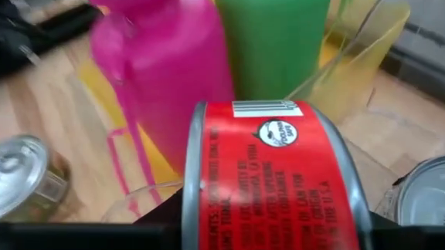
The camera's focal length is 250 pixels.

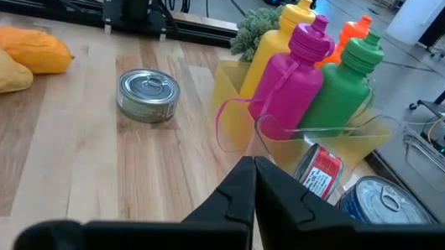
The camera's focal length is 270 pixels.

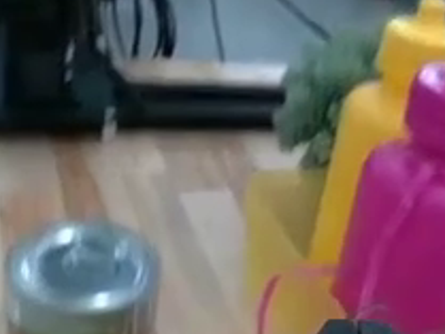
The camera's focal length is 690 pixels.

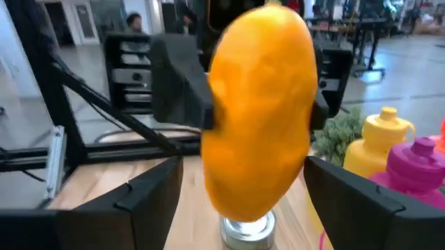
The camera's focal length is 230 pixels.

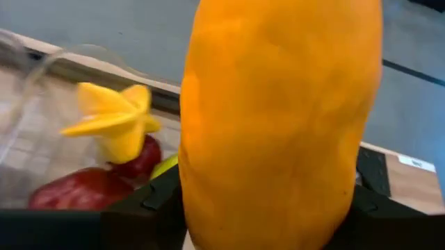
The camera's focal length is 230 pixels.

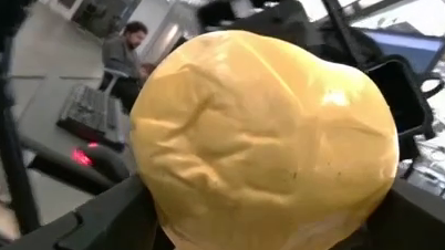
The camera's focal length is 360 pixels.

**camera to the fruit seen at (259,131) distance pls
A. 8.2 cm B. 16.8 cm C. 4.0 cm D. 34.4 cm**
A

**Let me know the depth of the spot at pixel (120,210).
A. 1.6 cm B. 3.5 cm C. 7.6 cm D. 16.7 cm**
C

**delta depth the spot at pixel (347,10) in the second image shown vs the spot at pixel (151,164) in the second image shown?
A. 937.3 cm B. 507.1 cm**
B

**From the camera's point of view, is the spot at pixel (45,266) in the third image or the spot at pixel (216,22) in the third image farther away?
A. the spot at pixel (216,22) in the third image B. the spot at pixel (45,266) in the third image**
A

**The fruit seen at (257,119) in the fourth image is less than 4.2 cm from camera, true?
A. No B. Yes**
A

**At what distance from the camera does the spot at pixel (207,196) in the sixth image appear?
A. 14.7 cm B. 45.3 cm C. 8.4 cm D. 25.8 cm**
C

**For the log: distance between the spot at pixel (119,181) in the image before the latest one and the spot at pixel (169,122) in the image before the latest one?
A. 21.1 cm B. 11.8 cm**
B

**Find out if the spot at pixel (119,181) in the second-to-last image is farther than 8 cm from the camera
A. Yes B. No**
A

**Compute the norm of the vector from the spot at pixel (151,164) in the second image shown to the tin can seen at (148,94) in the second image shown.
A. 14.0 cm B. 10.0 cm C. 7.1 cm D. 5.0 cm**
B

